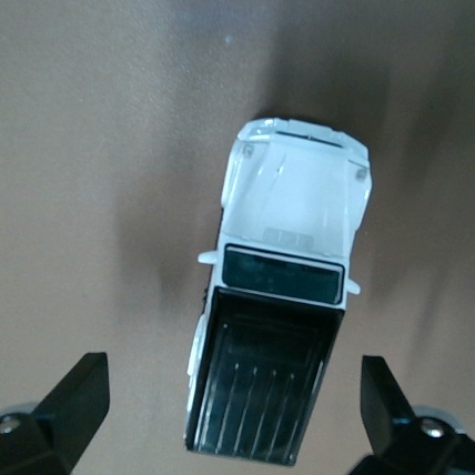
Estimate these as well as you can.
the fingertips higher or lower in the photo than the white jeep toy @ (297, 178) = lower
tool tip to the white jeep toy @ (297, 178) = 76 millimetres
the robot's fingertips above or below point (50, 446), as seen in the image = above
